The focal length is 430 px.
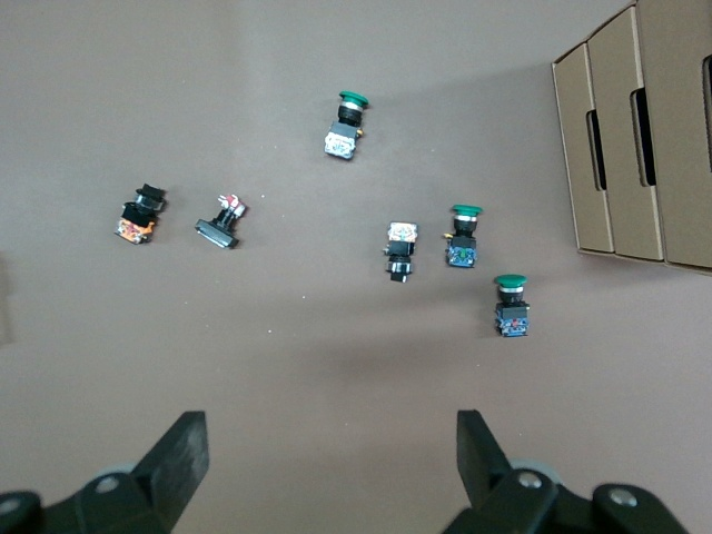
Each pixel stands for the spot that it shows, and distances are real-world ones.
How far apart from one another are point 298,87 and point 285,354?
35.3 cm

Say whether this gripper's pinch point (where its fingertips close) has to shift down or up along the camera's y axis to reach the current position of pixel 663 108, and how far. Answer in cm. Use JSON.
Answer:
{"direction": "up", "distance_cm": 19.5}

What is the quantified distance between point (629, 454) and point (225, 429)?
566mm

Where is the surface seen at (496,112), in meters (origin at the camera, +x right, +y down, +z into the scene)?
(0.175, -0.199, 0.546)

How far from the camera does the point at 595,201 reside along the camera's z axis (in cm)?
49.6

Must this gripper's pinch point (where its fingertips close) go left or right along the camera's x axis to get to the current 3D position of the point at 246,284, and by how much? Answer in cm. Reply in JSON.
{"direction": "left", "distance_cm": 14.1}

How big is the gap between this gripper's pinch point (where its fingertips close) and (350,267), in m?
0.415

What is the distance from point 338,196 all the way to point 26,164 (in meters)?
0.422

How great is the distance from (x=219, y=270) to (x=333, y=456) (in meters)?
0.305

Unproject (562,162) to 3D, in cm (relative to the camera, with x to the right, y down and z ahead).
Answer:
(26.2, -13.6, 55.1)

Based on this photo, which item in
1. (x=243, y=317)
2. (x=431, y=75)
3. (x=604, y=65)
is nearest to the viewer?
(x=604, y=65)

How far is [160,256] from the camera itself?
1.904 feet

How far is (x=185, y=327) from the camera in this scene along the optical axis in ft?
1.939

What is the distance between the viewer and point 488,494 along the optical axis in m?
0.107

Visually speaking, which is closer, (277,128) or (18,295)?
(277,128)

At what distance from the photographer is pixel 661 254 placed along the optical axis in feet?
1.302

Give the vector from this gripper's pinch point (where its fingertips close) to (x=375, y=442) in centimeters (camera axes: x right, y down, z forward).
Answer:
(3.4, 18.4, 43.8)

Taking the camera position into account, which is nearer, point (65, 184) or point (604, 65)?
point (604, 65)

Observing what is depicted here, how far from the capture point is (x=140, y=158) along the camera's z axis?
0.566 m

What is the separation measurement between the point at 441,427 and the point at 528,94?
45.7cm

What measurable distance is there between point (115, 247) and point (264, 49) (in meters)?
0.329

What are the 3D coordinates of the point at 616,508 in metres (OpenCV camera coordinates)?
(0.056, 0.052, 0.093)

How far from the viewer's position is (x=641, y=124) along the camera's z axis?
0.392m

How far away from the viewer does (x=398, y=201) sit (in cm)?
56.3

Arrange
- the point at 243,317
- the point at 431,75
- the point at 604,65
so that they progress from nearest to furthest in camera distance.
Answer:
the point at 604,65 < the point at 431,75 < the point at 243,317

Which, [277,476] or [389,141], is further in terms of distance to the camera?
[277,476]

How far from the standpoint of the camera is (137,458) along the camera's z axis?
616mm
